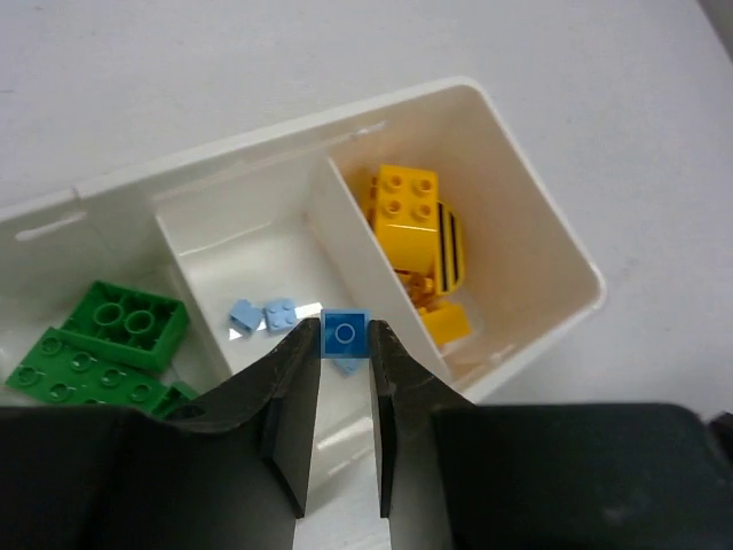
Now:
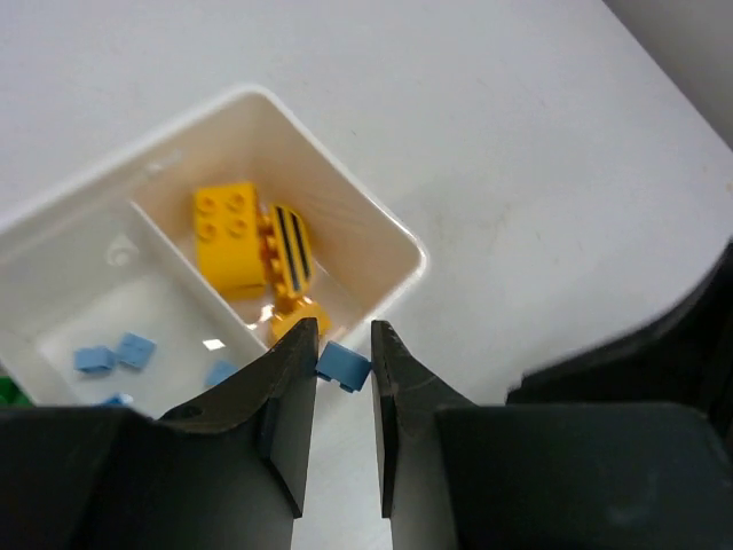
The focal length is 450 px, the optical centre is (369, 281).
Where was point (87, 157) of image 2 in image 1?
[260, 106]
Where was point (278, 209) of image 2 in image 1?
[440, 205]
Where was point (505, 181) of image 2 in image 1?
[634, 239]
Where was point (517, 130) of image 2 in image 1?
[652, 192]
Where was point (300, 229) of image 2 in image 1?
[456, 232]
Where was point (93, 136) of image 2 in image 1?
[269, 88]
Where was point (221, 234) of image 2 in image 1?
[404, 214]
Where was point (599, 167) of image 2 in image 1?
[722, 250]
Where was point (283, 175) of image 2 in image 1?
[460, 174]
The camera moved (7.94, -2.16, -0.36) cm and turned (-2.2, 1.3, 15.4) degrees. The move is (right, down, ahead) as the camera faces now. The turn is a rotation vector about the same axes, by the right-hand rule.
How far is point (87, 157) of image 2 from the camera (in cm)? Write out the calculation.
In image 1: (260, 106)
Lens distortion: small
Corrected for the turn = (260, 106) rotated by (2.2, -1.3, -15.4) degrees = (202, 122)
Shift in x = 202 - 87 = 115 px
Pixels from centre = 202 - 369 = -167 px
Depth = (focal length × move right - pixels from centre × move ahead) / shift = (450 × 7.94 - (-167) × (-0.36)) / 115 = (3573 - 60.12) / 115 = 3512.88 / 115 = 30.5 cm
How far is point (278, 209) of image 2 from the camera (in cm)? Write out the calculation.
In image 1: (440, 205)
Lens distortion: small
Corrected for the turn = (440, 205) rotated by (2.2, -1.3, -15.4) degrees = (405, 173)
Shift in x = 405 - 278 = 127 px
Pixels from centre = 405 - 369 = 36 px
Depth = (focal length × move right - pixels from centre × move ahead) / shift = (450 × 7.94 - 36 × (-0.36)) / 127 = (3573 - (-12.96)) / 127 = 3585.96 / 127 = 28.2 cm
